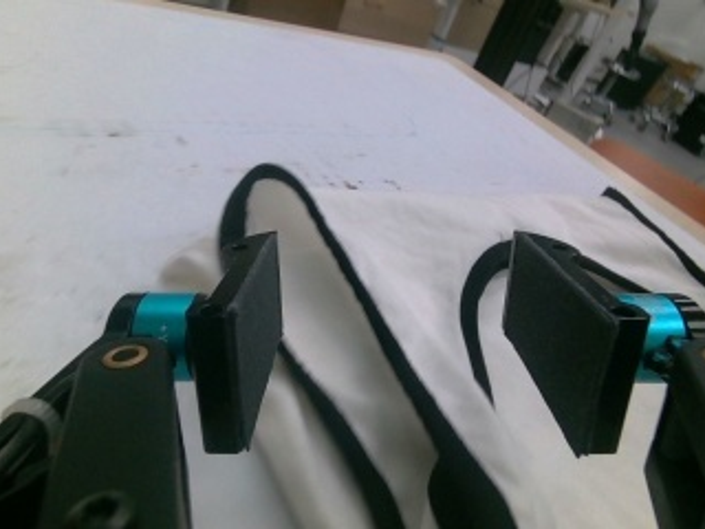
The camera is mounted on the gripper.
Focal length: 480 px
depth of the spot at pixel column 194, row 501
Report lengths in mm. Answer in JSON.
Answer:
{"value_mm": 124}
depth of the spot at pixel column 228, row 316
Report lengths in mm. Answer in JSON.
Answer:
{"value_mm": 74}
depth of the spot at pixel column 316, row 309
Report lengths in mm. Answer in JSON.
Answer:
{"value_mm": 189}
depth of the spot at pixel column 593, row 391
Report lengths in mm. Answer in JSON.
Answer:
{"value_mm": 76}
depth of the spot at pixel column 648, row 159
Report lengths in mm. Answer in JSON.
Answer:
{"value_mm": 1539}
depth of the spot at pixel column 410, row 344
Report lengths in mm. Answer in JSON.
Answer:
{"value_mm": 187}
